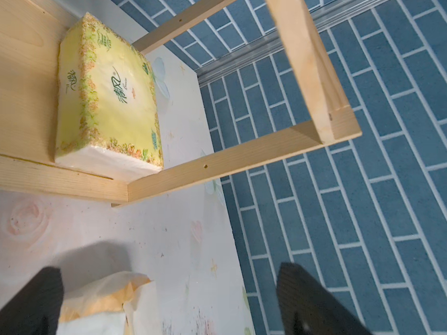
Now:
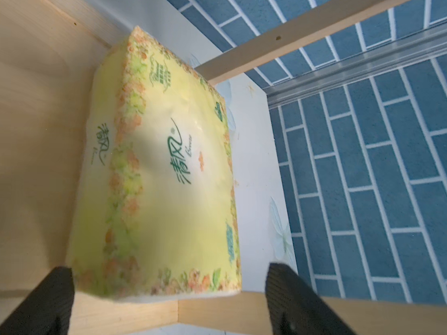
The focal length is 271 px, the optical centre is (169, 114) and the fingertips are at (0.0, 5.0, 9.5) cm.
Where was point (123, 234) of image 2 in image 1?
[89, 118]
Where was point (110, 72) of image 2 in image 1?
[72, 40]
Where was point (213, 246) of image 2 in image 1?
[143, 137]
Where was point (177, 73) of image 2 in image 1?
[115, 41]
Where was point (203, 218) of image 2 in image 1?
[136, 122]
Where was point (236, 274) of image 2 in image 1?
[159, 157]
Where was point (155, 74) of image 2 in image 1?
[100, 40]
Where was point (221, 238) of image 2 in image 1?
[148, 135]
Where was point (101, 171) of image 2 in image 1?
[73, 94]
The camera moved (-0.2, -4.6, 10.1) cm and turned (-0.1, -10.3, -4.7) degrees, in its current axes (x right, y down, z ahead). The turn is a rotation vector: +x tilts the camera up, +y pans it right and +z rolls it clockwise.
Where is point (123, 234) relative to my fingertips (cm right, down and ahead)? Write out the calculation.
In image 1: (89, 118)
Lens distortion: small
Corrected for the turn = (89, 118) rotated by (0.1, 10.3, 4.7) degrees = (140, 113)
Disparity in y = 113 - 234 = -121 px
Pixels from centre = 113 - 114 = -1 px
Depth = (focal length * move down - pixels from centre * move ahead) / disparity = (271 * (-4.6) - (-1) * 10.1) / (-121) = (-1246.6 - (-10.1)) / (-121) = -1236.5 / (-121) = 10.2 cm
Right of the camera ≈ -1.7 cm
Down from the camera ≈ 4.2 cm
Offset = (right, down, depth) - fingertips = (-1.7, 4.2, 10.2) - (0.0, 5.0, 9.5) = (-1.7, -0.8, 0.7) cm
Between the fingers? maybe
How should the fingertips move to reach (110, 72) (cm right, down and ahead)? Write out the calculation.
In image 1: (72, 40)
Lens distortion: small, but non-square pixels can throw off triangulation
Estimated depth ≈ 15.1 cm
Right of the camera = (x - centre x) * depth / focal length = (110 - 169) * 15.1 / 271 = -3.3 cm
Down from the camera = (y - centre y) * depth / focal length = (72 - 114) * 15.1 / 271 = -2.3 cm
Offset = (right, down, depth) - fingertips = (-3.3, -2.3, 15.1) - (0.0, 5.0, 9.5) = (-3.3, -7.3, 5.6) cm
Between the fingers? no
